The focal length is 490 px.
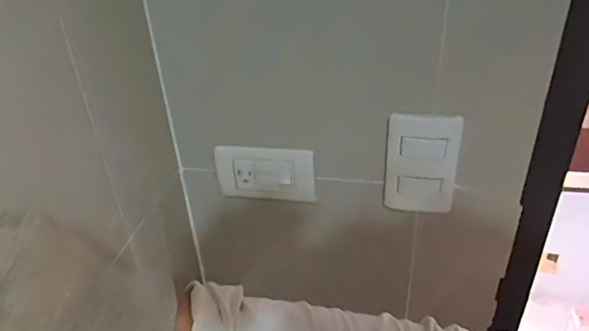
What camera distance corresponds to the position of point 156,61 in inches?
20.14

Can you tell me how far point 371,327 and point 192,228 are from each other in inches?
13.86

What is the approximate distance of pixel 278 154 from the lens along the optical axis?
54.6 cm

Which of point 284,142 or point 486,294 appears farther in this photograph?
point 486,294

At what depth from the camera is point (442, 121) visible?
0.466 m

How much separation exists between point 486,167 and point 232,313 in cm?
30.5

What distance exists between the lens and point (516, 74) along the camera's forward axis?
1.640 feet

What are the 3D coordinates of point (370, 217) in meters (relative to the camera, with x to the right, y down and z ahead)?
(0.089, 0.062, 0.584)

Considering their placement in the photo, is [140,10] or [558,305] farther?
[558,305]

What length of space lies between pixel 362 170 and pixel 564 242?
4.452 feet

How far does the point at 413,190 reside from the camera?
52.1cm

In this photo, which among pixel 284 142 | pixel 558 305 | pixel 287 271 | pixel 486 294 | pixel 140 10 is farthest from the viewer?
pixel 558 305

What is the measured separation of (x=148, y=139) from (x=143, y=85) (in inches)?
2.63

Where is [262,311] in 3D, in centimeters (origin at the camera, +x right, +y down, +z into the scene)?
(-2.2, 9.8, 32.6)

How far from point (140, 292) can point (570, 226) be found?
156.9cm

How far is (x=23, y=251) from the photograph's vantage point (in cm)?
23.9

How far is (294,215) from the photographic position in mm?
613

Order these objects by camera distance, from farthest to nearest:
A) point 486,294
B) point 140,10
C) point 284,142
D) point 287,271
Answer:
point 287,271 > point 486,294 > point 284,142 > point 140,10

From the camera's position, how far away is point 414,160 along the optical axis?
49.9 centimetres

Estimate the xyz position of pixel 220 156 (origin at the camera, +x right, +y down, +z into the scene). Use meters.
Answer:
(-0.085, -0.010, 0.553)

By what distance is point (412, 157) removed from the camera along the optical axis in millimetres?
499

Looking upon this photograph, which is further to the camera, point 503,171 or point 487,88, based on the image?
point 487,88

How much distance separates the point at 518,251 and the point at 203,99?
408mm
